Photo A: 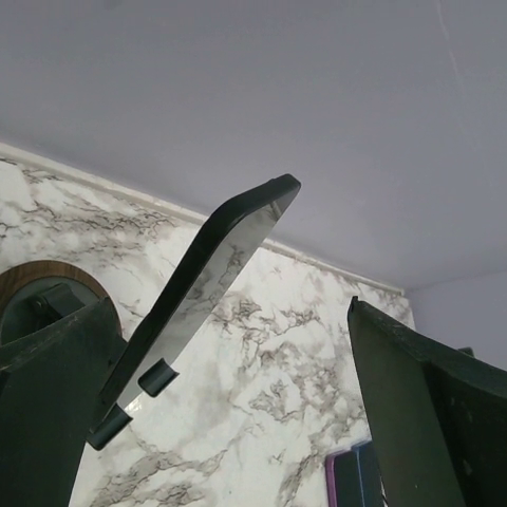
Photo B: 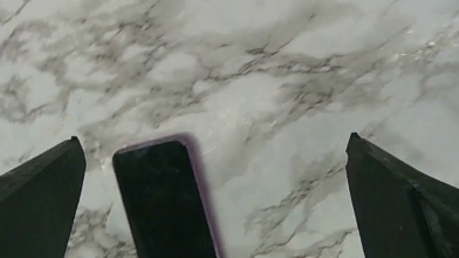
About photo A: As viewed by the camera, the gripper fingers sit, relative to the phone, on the left.
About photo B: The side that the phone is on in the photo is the left.
